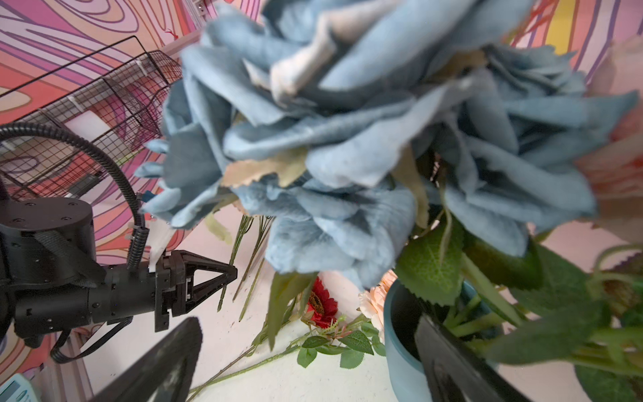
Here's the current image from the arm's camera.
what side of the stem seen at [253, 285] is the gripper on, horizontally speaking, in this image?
Right.
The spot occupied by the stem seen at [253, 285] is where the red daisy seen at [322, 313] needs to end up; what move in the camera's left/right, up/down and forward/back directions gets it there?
Left: 13.8 centimeters, up: 0.8 centimeters, forward: 9.8 centimeters.
